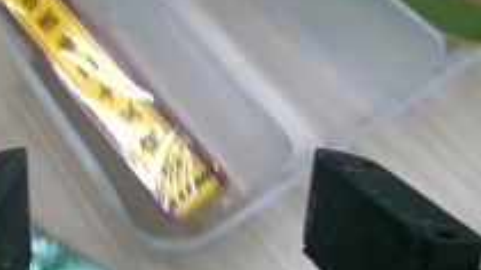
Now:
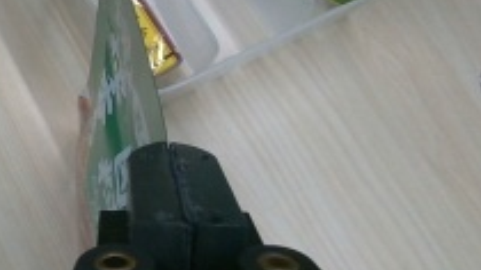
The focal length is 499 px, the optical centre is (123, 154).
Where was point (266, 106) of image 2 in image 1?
hidden
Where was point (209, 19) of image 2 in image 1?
[262, 94]
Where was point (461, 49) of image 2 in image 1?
out of view
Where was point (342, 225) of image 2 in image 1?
out of view
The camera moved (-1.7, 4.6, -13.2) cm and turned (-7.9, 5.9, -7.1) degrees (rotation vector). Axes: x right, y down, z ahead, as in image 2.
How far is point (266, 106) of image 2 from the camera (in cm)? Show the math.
In image 1: hidden, so can't triangulate
Estimated depth ≈ 36.7 cm
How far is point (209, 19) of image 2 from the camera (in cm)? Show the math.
In image 1: (262, 94)
Lens distortion: small
Corrected for the turn = (262, 94) rotated by (7.9, -5.9, 7.1) degrees = (221, 40)
Shift in y = 40 - 19 = 21 px
Pixels from centre = 40 - 154 = -114 px
Depth = (focal length · move down - pixels from centre · move ahead) / shift = (499 · 4.6 - (-114) · (-13.2)) / 21 = (2295.4 - 1504.8) / 21 = 790.6 / 21 = 37.6 cm
